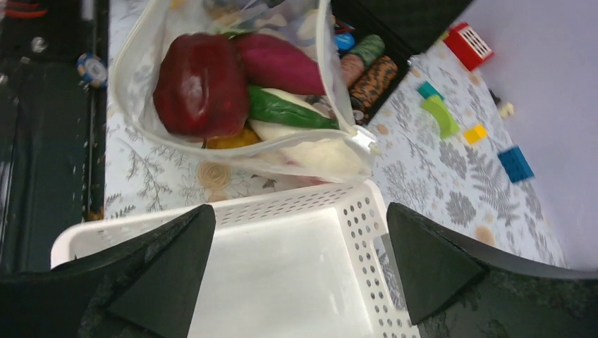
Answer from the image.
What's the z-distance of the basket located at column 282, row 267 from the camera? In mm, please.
353 mm

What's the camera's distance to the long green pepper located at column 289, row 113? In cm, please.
25.8 cm

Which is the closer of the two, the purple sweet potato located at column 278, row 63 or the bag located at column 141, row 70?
The bag

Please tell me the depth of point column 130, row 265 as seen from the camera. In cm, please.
7.7 cm

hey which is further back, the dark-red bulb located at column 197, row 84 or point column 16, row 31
Point column 16, row 31

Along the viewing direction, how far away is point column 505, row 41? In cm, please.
63.5 cm

